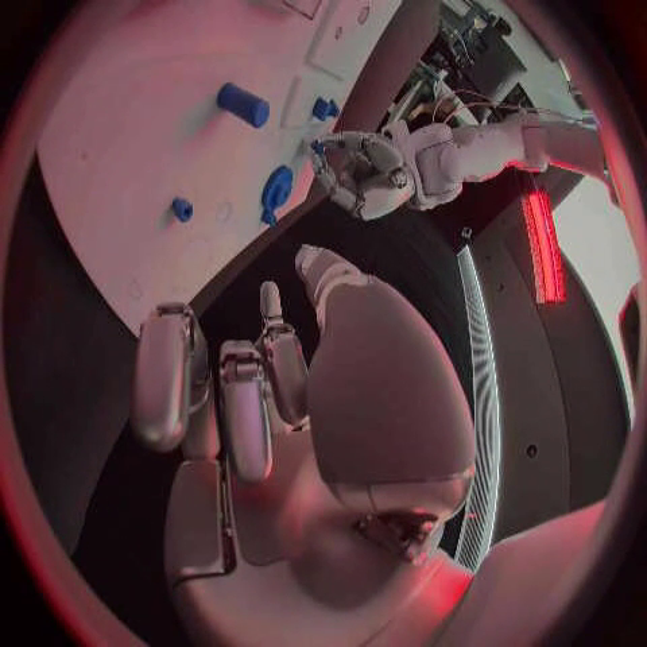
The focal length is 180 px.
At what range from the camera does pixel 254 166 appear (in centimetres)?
17.1

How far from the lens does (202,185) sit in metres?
0.123

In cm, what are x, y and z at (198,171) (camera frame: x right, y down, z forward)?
(-9.8, -9.9, 10.9)

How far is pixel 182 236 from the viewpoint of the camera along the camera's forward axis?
136 mm

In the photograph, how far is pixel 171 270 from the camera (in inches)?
5.75

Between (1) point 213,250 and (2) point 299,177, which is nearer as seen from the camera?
(1) point 213,250

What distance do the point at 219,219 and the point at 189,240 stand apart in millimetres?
41

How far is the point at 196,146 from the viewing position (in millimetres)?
92

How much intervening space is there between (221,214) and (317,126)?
0.607 ft

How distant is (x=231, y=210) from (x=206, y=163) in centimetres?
7.6

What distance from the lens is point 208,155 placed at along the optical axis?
0.107 meters

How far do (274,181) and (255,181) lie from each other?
0.107ft

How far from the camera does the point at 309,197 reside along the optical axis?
0.424m

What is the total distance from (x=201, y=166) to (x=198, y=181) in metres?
0.011

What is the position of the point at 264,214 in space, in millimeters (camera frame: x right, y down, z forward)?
(-84, -136, 257)

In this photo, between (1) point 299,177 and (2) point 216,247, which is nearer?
(2) point 216,247

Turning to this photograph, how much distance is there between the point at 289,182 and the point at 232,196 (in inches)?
4.10

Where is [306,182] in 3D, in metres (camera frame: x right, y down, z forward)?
(-0.025, -0.238, 0.339)

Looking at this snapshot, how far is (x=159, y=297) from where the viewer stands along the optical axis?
5.82 inches

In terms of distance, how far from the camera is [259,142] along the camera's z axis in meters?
0.151
